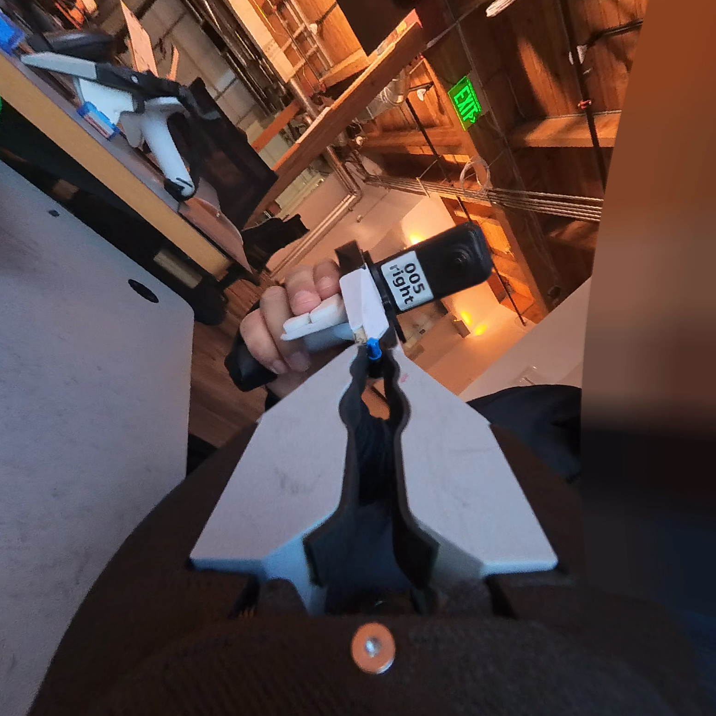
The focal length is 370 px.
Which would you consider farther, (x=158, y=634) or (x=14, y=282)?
(x=14, y=282)

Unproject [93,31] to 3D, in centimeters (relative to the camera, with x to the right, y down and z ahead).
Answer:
(-36.7, -45.1, 58.7)

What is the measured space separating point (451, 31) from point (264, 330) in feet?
14.451

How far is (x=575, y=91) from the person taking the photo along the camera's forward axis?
3.239m

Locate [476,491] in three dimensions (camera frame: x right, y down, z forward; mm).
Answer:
(25, 28, 73)

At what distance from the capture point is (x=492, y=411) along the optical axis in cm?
38.1

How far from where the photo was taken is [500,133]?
3.939m

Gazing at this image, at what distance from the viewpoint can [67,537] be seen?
0.160 metres

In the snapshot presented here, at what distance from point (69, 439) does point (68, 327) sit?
0.376 ft

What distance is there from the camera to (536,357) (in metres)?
3.068

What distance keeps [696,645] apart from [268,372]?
28.6cm

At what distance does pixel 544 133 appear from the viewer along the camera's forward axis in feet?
11.679

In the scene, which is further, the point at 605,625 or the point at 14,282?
the point at 14,282

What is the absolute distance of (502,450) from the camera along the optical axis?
0.083 m

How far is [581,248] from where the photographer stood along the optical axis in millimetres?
4369

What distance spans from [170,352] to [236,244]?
319 millimetres

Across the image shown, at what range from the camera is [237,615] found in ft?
0.182

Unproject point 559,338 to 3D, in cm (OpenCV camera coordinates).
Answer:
(168.6, -13.8, 302.9)

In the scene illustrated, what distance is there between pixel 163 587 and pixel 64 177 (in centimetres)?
54.8

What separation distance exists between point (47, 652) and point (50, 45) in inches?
28.40
